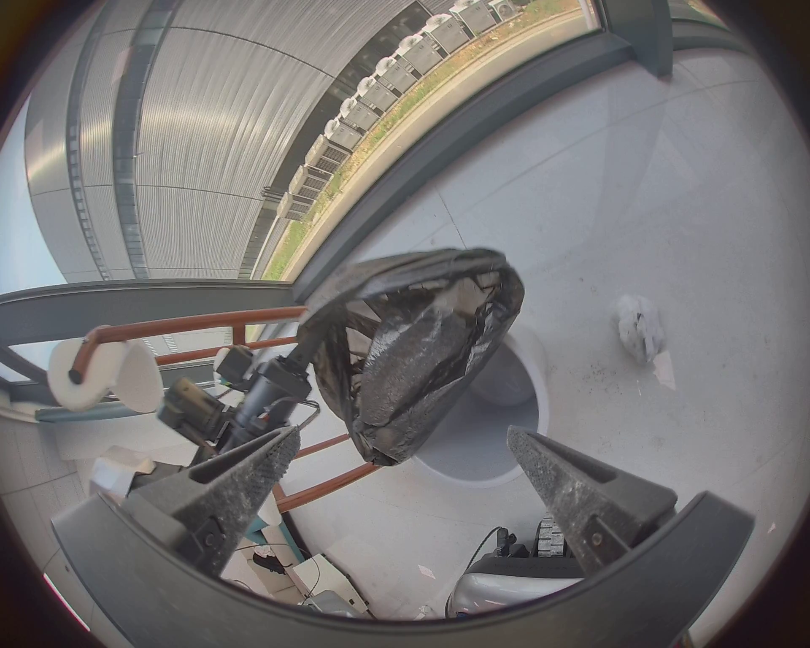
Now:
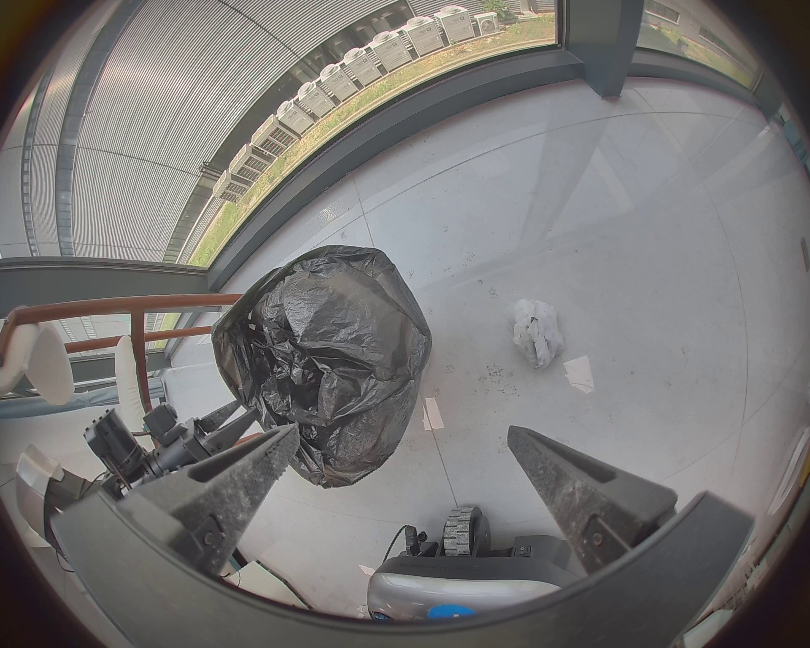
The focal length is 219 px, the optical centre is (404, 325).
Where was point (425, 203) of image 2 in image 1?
[515, 203]
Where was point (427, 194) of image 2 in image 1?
[515, 194]
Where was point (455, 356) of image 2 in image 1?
[559, 356]
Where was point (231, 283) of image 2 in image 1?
[316, 295]
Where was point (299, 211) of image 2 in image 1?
[382, 222]
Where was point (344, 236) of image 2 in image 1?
[434, 242]
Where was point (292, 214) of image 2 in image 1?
[376, 225]
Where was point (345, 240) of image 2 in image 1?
[436, 246]
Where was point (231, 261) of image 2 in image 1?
[317, 274]
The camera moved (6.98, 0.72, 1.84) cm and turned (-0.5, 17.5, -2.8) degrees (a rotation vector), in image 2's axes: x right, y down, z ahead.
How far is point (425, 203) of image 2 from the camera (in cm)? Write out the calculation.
Same point in image 1: (515, 203)
Lens distortion: too large to triangulate
Depth ≈ 41.7 cm
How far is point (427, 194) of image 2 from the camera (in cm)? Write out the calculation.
Same point in image 1: (515, 194)
Lens distortion: too large to triangulate
Depth ≈ 41.4 cm
